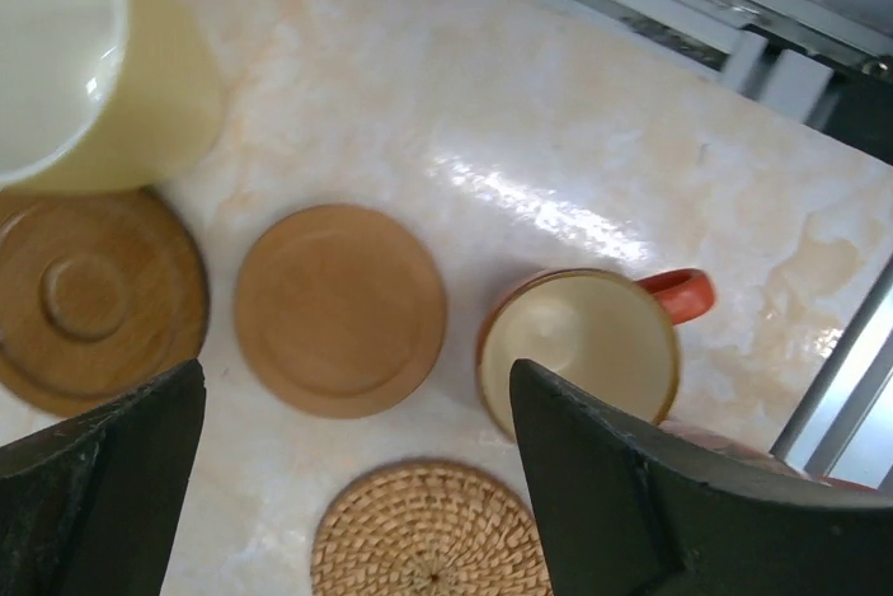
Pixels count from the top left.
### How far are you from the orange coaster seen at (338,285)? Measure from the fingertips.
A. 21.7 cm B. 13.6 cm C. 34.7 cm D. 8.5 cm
D. 8.5 cm

